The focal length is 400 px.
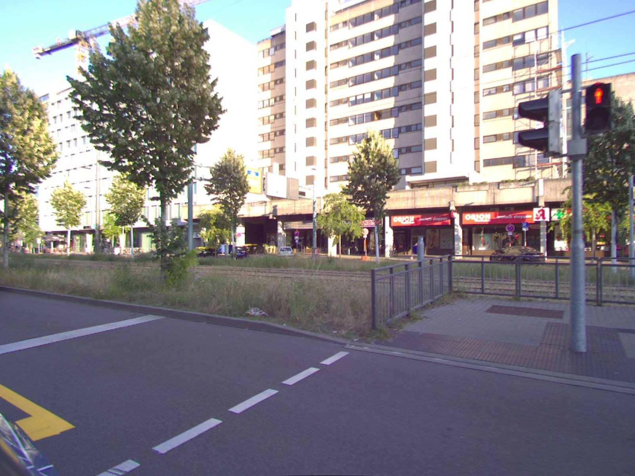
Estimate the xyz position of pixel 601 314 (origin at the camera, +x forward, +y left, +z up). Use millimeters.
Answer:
(6978, -5087, -1329)

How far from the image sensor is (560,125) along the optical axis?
472 cm

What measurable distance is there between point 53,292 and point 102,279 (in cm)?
236

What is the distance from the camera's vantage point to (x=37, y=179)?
51.8 feet

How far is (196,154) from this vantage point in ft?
37.1

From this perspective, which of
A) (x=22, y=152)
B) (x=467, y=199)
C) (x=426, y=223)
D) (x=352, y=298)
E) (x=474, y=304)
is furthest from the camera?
(x=426, y=223)

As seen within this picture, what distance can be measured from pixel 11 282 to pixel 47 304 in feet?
14.7

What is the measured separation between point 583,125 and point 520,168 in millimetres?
44922

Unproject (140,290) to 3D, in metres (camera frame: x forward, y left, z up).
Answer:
(10.20, 4.50, -1.30)

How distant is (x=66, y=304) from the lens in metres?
9.25

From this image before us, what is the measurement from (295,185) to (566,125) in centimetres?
3192

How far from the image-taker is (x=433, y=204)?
36921mm

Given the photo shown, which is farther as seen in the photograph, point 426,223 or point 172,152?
point 426,223

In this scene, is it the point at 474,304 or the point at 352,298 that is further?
the point at 474,304

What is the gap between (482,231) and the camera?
1785 inches

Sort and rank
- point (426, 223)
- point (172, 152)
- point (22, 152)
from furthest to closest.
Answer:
point (426, 223) > point (22, 152) > point (172, 152)

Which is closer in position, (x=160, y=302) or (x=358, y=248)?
(x=160, y=302)

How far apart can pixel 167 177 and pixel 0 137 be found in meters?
10.8

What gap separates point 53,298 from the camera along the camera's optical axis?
9.96 meters

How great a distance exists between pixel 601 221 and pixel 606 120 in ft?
81.7

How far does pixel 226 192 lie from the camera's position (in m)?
25.0

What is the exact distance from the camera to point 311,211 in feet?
147

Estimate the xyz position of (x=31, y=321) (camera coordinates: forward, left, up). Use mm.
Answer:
(7424, 5262, -1495)
